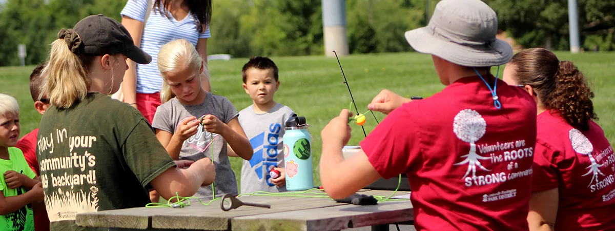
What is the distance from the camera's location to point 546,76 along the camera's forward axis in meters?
3.50

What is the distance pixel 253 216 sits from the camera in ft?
8.78

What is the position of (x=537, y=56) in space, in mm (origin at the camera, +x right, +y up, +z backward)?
(1169, 298, -3535)

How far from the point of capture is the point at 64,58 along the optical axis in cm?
312

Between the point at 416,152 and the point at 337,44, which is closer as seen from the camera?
the point at 416,152

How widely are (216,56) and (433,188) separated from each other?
218 ft

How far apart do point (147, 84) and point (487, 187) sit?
9.60ft

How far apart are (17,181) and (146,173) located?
1.34 m

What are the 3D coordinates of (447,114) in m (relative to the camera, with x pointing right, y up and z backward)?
(0.51, 0.00, -2.53)

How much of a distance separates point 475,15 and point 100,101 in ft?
5.43

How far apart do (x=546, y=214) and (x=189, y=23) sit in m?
2.78

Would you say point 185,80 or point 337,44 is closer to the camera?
point 185,80

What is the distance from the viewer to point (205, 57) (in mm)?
5191

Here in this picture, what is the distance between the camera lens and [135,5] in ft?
15.8

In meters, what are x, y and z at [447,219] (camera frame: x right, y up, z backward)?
(0.52, -0.39, -2.59)

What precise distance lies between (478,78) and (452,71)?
0.10 m

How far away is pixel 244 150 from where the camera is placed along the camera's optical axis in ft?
13.7

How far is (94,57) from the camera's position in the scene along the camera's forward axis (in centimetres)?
319

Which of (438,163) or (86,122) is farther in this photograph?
(86,122)

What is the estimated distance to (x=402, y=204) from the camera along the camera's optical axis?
3.06 m

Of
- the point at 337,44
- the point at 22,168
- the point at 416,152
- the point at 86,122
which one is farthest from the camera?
the point at 337,44

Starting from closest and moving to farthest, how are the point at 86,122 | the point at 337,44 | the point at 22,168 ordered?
the point at 86,122 → the point at 22,168 → the point at 337,44

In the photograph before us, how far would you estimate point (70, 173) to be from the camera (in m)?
3.09
